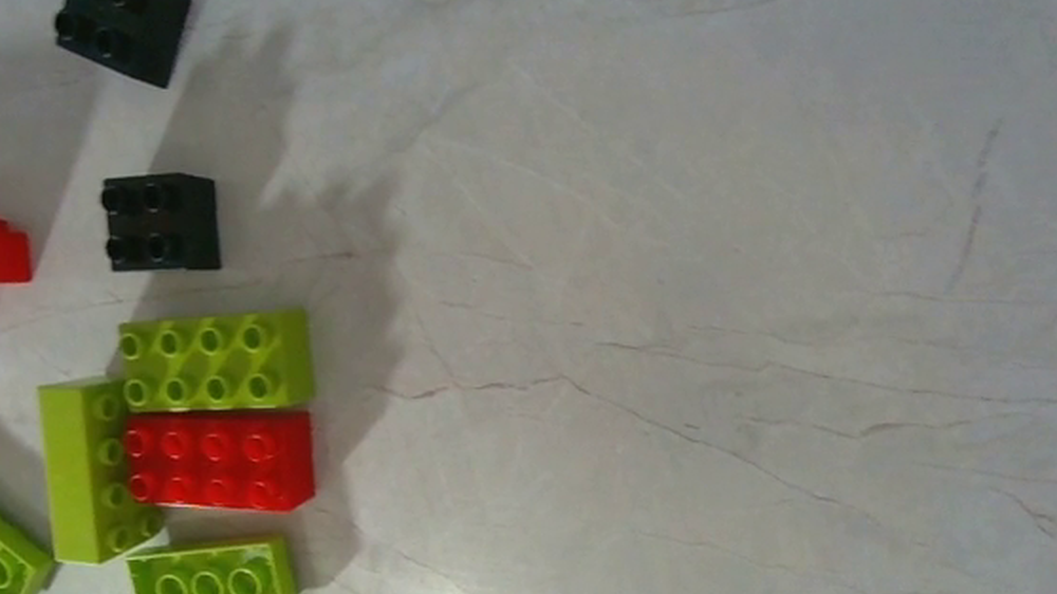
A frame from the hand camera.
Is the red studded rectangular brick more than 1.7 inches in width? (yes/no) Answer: no
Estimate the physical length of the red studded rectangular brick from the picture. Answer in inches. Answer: approx. 2.6 inches
